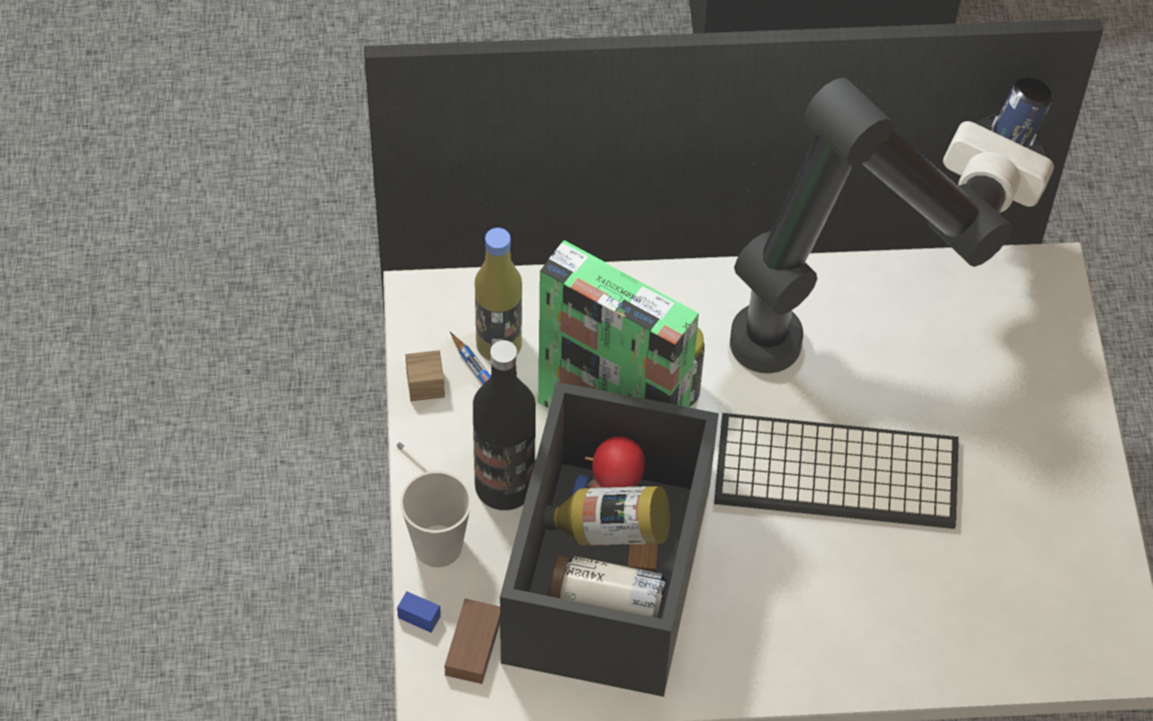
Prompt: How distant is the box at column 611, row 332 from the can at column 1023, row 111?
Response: roughly 0.66 meters

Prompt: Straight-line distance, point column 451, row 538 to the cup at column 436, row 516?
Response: roughly 0.09 meters

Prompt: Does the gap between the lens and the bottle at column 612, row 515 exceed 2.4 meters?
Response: yes

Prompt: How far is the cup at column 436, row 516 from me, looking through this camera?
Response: roughly 3.18 meters

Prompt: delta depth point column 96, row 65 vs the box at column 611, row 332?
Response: roughly 1.44 meters

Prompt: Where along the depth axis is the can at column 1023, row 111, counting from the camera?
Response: roughly 3.33 meters

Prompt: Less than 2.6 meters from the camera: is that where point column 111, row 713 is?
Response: no

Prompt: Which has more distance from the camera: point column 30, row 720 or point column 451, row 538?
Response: point column 30, row 720

